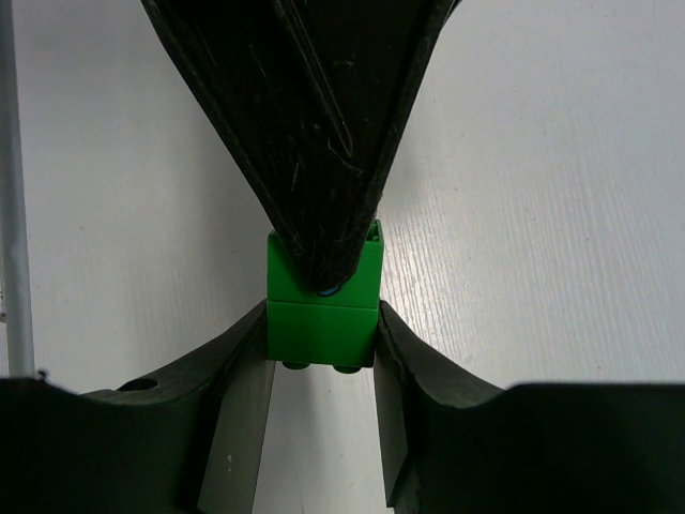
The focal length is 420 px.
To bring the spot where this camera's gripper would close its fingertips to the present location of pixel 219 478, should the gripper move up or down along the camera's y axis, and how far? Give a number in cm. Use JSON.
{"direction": "down", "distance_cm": 2.3}

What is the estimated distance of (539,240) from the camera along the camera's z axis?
29.1cm

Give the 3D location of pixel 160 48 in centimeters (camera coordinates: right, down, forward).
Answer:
(-13.2, -15.5, 29.9)

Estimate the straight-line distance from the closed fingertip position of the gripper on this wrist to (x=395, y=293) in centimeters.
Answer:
13.9

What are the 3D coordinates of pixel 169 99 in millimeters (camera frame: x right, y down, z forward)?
(-122, -116, 294)

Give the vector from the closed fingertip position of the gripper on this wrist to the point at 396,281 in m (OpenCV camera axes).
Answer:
(0.042, -0.005, 0.134)

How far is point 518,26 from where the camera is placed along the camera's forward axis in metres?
0.313

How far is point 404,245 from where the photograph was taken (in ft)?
0.940

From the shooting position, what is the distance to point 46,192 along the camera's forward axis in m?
0.281

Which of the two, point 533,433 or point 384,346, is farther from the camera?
point 384,346

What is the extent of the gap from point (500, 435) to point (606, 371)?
0.298m

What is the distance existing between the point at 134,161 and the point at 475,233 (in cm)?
24.1

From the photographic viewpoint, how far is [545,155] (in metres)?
0.300

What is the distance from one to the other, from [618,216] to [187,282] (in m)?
0.303

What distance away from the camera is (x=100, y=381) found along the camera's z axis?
10.47 inches

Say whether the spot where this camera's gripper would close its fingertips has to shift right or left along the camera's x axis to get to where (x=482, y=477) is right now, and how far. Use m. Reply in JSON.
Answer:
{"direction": "right", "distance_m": 0.021}

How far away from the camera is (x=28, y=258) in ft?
0.902

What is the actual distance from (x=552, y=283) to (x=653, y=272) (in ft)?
0.243

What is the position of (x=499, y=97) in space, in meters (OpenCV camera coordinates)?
(0.115, -0.121, 0.305)

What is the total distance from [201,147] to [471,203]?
19.2 centimetres

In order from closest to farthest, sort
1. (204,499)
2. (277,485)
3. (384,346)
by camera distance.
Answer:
(204,499), (384,346), (277,485)

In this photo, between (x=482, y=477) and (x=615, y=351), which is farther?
(x=615, y=351)

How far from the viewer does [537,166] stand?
11.76 inches

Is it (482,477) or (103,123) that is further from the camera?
(103,123)

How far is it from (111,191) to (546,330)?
0.310 m

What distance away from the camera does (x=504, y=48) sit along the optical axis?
1.019 ft

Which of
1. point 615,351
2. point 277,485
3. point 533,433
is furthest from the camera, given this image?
point 615,351
